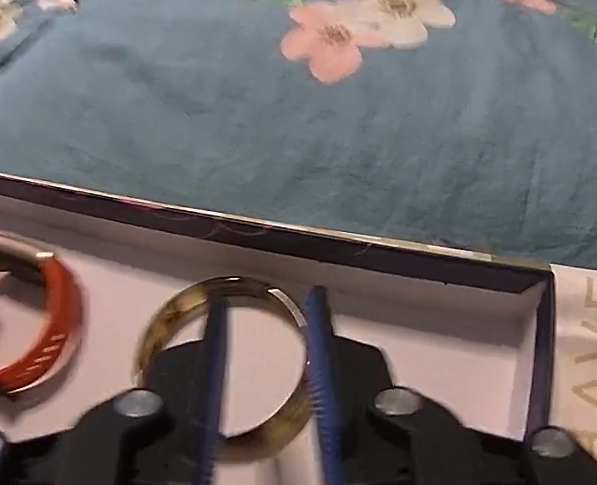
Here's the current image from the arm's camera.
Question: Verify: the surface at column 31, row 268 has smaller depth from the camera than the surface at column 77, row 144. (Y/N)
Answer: Y

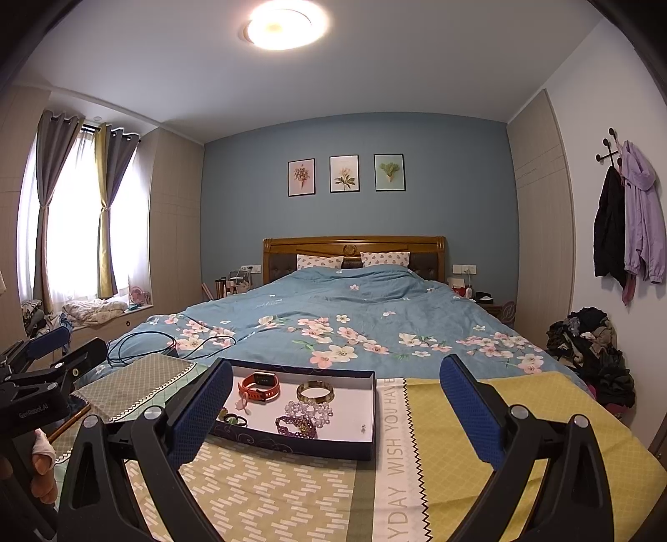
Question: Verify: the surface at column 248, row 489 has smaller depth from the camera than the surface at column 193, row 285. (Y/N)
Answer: Y

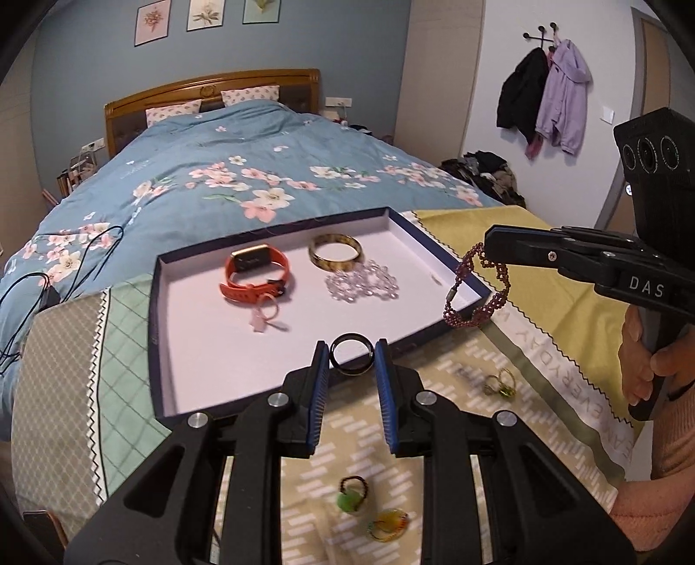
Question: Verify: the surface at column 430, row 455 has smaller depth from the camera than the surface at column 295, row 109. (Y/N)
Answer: Y

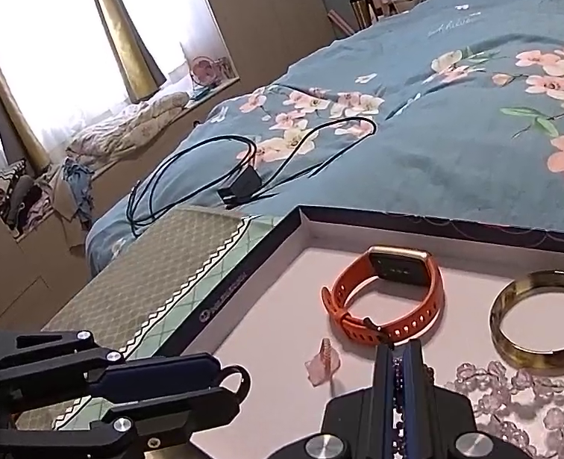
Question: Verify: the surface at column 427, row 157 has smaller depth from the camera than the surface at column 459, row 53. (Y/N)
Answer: Y

